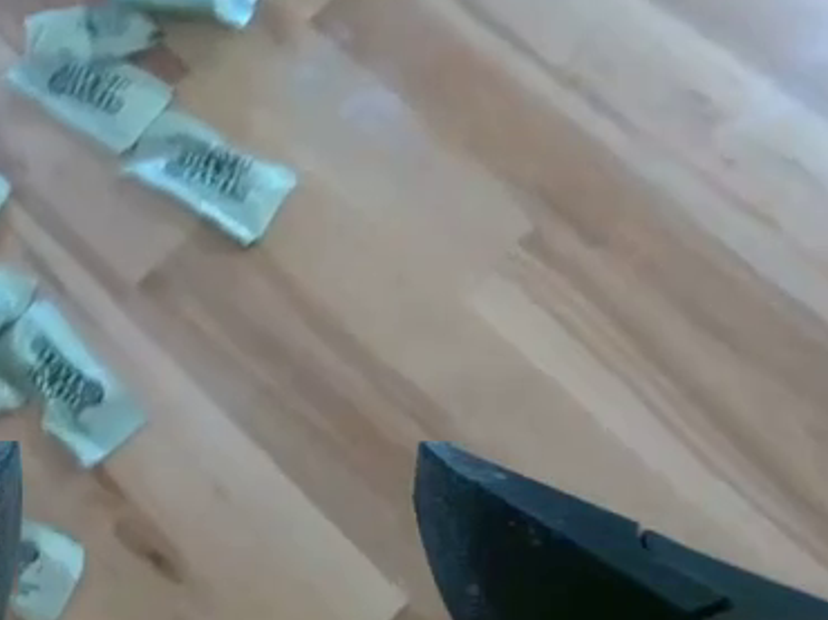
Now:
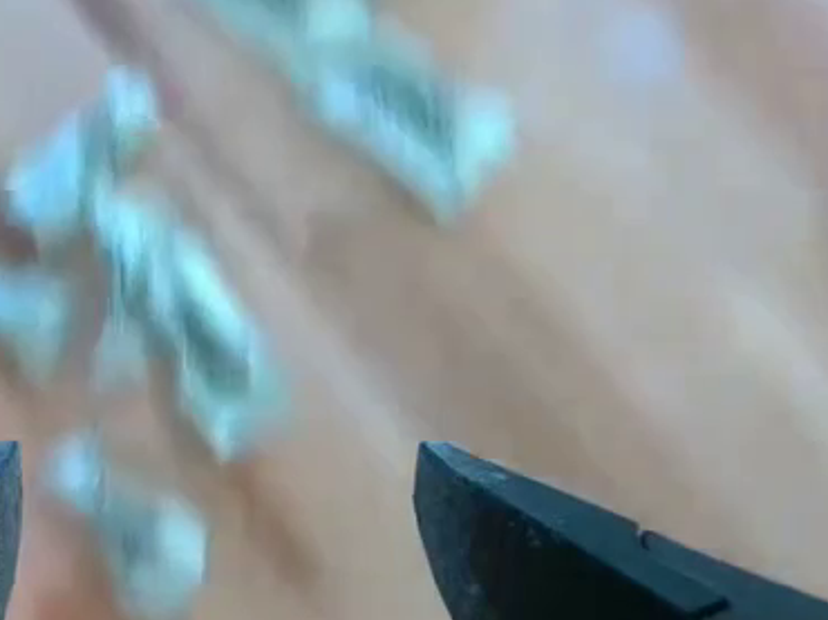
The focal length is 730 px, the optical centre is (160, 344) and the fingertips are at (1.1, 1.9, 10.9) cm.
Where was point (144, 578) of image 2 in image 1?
[31, 583]
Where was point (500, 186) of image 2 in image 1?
[281, 224]
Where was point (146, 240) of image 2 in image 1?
[4, 297]
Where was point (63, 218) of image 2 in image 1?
out of view
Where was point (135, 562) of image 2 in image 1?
[24, 566]
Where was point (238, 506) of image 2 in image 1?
[107, 510]
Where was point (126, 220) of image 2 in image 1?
out of view
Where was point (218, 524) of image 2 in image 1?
[90, 527]
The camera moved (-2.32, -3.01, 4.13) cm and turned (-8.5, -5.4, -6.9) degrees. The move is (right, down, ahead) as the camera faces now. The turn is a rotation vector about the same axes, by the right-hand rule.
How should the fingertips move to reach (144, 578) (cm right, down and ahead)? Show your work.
In image 1: (31, 583)
Lens distortion: small
Without the rotation = (31, 583) rotated by (8.5, 5.4, 6.9) degrees = (84, 454)
Disparity in y = 454 - 578 = -124 px
Pixels from centre = 454 - 344 = 110 px
Depth = (focal length * move down - pixels from centre * move ahead) / disparity = (730 * (-3.01) - 110 * 4.13) / (-124) = (-2197.3 - 454.3) / (-124) = -2651.6 / (-124) = 21.4 cm
Right of the camera = (x - centre x) * depth / focal length = (144 - 160) * 21.4 / 730 = -0.5 cm
Down from the camera = (y - centre y) * depth / focal length = (578 - 344) * 21.4 / 730 = 6.9 cm
From the fingertips = (right, down, depth) - fingertips = (-0.5, 6.9, 21.4) - (1.1, 1.9, 10.9) = (-1.6, 5.0, 10.5) cm
Between the fingers? no
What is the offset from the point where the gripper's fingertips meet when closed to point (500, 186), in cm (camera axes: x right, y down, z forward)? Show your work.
In image 1: (281, 224)
Lens distortion: small
Without the rotation = (281, 224) rotated by (8.5, 5.4, 6.9) degrees = (380, 126)
Disparity in x = 380 - 500 = -120 px
Pixels from centre = 380 - 160 = 220 px
Depth = (focal length * move right - pixels from centre * move ahead) / disparity = (730 * (-2.32) - 220 * 4.13) / (-120) = (-1693.6 - 908.6) / (-120) = -2602.2 / (-120) = 21.7 cm
Right of the camera = (x - centre x) * depth / focal length = (500 - 160) * 21.7 / 730 = 10.1 cm
Down from the camera = (y - centre y) * depth / focal length = (186 - 344) * 21.7 / 730 = -4.7 cm
From the fingertips = (right, down, depth) - fingertips = (10.1, -4.7, 21.7) - (1.1, 1.9, 10.9) = (9.0, -6.6, 10.8) cm
Between the fingers? no
